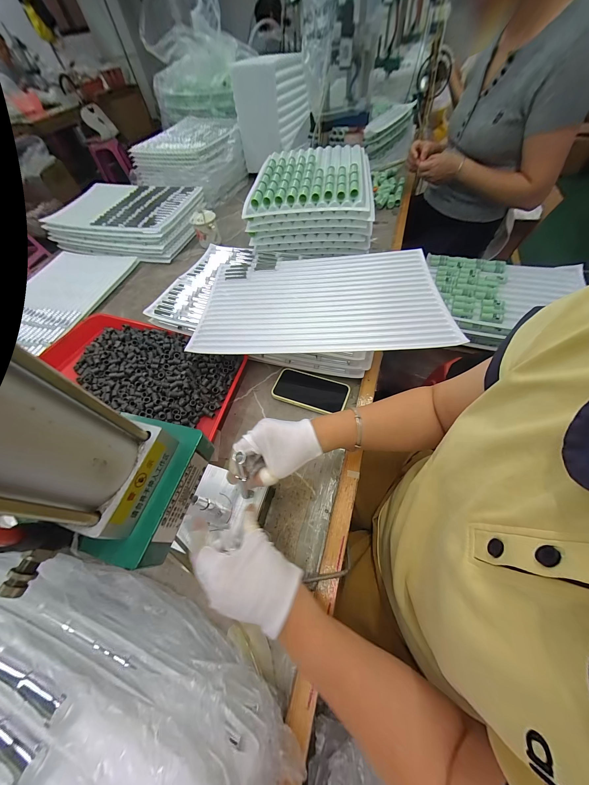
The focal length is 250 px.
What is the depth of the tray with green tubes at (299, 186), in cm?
69.5
